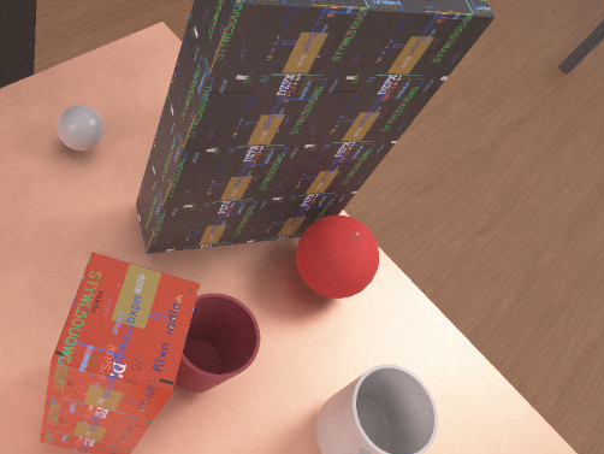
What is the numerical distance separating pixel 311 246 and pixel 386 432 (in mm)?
180

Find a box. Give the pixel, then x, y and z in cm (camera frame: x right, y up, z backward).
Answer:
(116, 357), at (-10.0, -7.0, -35.6)

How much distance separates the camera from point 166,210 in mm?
540

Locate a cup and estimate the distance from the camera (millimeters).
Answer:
[217, 342], 574 millimeters

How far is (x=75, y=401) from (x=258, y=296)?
24.9 cm

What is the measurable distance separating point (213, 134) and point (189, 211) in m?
0.11

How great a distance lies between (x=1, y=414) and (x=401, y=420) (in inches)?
12.90

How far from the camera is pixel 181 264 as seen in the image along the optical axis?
2.006 feet

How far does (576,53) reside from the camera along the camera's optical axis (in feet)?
7.44

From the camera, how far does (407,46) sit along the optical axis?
437 millimetres

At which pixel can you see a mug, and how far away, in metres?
[384,419], 0.604 metres

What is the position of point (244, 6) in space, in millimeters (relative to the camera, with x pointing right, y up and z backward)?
(-32, 122, -360)

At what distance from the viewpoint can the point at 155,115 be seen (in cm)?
68.4

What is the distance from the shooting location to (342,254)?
0.59 meters

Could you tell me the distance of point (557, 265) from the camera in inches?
73.01

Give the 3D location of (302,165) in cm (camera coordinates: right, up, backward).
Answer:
(0.0, 5.1, -54.1)

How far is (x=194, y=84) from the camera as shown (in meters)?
0.43
